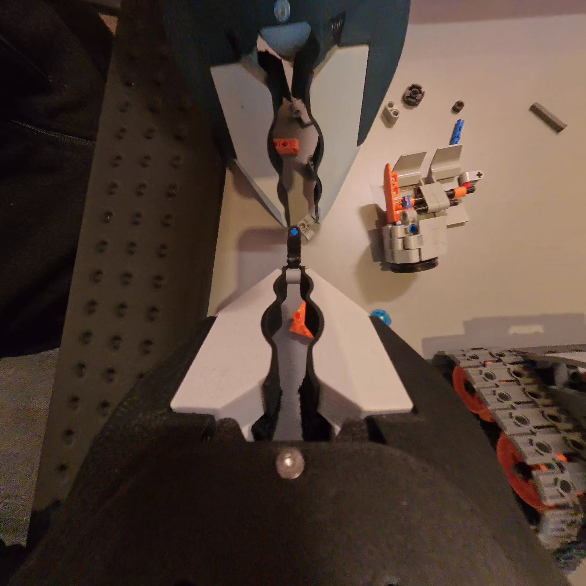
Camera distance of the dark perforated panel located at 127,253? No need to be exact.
Maybe 17 cm.
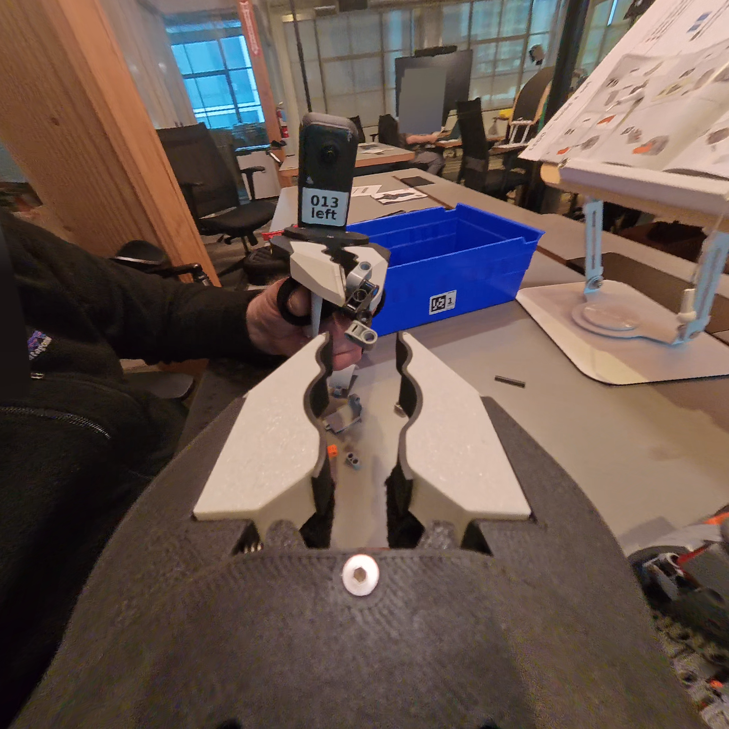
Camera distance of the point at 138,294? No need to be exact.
Maybe 38 cm.
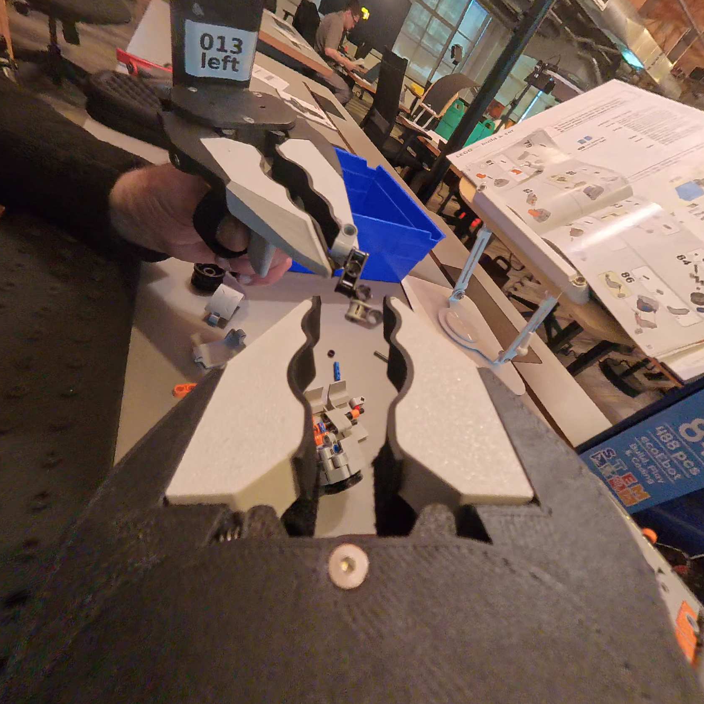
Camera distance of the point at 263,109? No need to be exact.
Maybe 20 cm.
